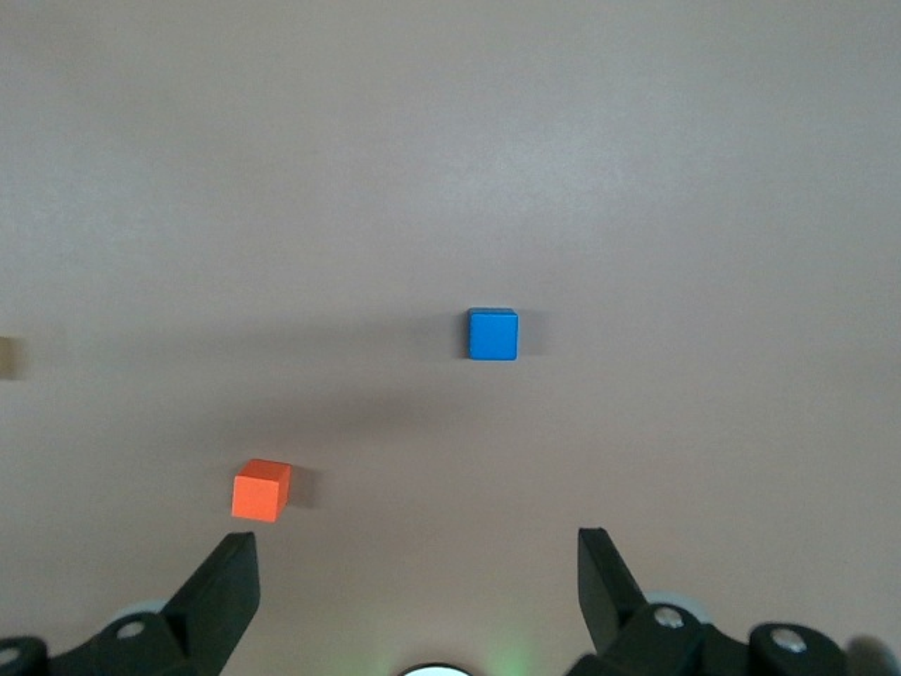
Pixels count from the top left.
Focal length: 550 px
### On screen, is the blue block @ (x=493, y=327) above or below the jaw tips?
above

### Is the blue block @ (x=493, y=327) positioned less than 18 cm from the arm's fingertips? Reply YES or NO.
NO

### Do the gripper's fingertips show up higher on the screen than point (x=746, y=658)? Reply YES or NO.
YES

